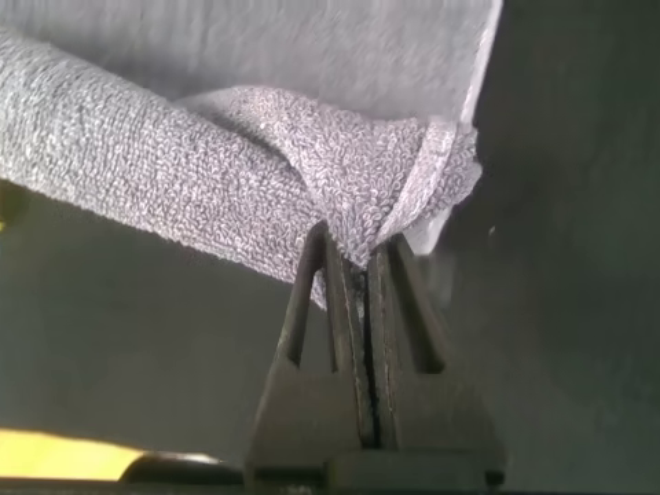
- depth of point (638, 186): 22.7 cm.
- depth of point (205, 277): 28.8 cm.
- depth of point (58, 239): 30.0 cm.
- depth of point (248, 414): 31.7 cm.
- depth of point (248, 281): 28.3 cm.
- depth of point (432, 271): 25.9 cm.
